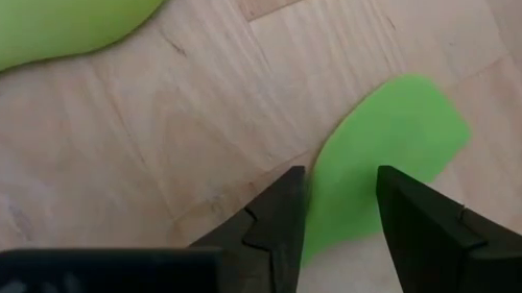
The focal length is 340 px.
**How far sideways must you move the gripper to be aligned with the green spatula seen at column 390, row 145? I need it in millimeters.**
Just about 19 millimeters to the right.

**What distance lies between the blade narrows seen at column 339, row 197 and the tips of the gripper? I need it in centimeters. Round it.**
Something like 1 centimeter.

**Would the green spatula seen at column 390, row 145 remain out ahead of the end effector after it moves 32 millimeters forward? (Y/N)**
N

